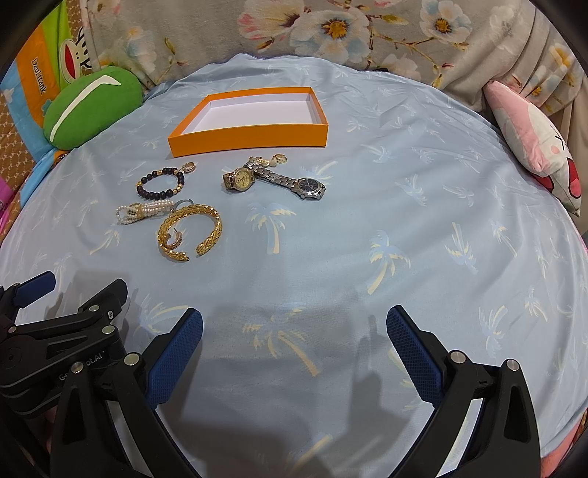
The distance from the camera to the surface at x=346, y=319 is 5.5 in.
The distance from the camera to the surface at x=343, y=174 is 9.1 in.
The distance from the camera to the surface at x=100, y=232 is 7.2 in.
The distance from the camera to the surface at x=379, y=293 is 5.9 in.
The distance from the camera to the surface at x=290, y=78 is 17.2 in.
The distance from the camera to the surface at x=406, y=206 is 8.0 in.
